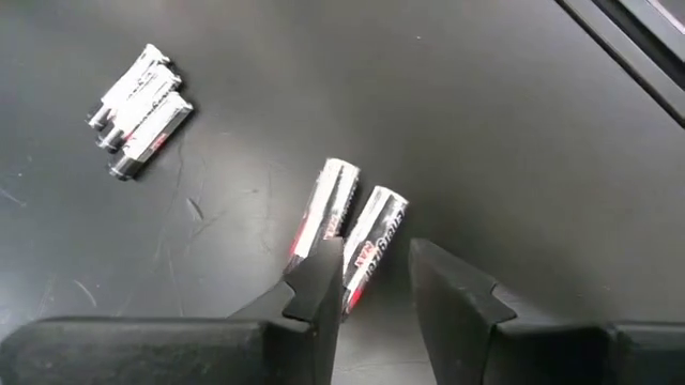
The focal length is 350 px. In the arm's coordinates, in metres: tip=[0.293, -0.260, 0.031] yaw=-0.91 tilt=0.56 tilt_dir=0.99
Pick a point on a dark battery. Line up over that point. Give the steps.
Dark battery: pixel (163, 81)
Spot straight below the gripper: (383, 257)
Offset right in the picture ≈ -0.093 m
Offset up in the picture ≈ 0.075 m
Picture right, in the arm's axes = (cos(yaw), sin(yaw)) = (cos(-0.91), sin(-0.91)) = (0.614, -0.790)
Picture up, in the arm's axes = (-sin(yaw), cos(yaw)) = (0.790, 0.614)
Move = offset right · picture right + offset up · picture up = -0.093 · (0.614, -0.790) + 0.075 · (0.790, 0.614) = (0.002, 0.120) m
Goal = tip + move = (0.293, -0.260) + (0.002, 0.120) = (0.295, -0.140) m
Distance to move = √(0.002² + 0.120²) = 0.120 m
Lined up already (within 0.02 m)? 0.120 ≥ 0.02, so no
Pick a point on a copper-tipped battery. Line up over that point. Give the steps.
Copper-tipped battery: pixel (332, 196)
Spot straight below the gripper: (383, 257)
Offset right in the picture ≈ -0.018 m
Offset up in the picture ≈ 0.023 m
Picture right, in the arm's axes = (cos(yaw), sin(yaw)) = (cos(-0.91), sin(-0.91)) = (0.614, -0.790)
Picture up, in the arm's axes = (-sin(yaw), cos(yaw)) = (0.790, 0.614)
Move = offset right · picture right + offset up · picture up = -0.018 · (0.614, -0.790) + 0.023 · (0.790, 0.614) = (0.007, 0.028) m
Goal = tip + move = (0.293, -0.260) + (0.007, 0.028) = (0.300, -0.232) m
Distance to move = √(0.007² + 0.028²) = 0.029 m
Lined up already (within 0.02 m)? 0.029 ≥ 0.02, so no
